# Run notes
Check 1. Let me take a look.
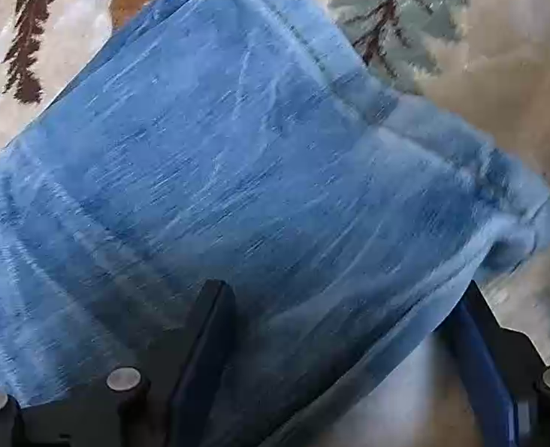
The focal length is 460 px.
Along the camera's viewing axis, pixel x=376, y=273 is 0.112 metres out.
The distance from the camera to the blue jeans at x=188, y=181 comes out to 0.140 metres.
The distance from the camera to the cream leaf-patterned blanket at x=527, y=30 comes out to 0.133 metres.
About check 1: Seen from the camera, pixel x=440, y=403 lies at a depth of 0.107 metres.
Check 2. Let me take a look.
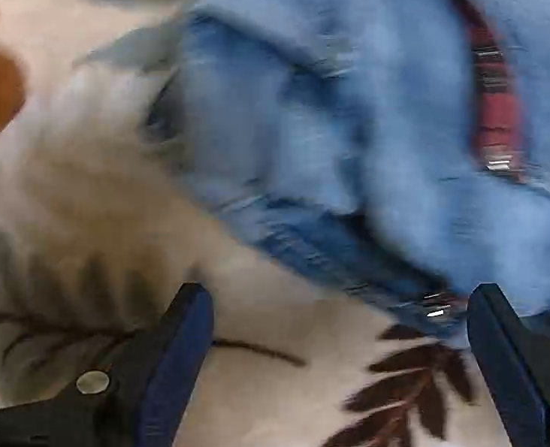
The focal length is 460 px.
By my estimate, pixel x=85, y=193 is 0.175 metres from the camera.
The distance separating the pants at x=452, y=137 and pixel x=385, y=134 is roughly 0.023 metres.
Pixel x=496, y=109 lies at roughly 0.144 metres from the camera.
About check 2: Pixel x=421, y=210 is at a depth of 0.139 metres.
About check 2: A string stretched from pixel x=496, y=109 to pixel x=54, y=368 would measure 0.183 metres.
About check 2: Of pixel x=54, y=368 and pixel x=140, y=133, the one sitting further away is pixel x=140, y=133.
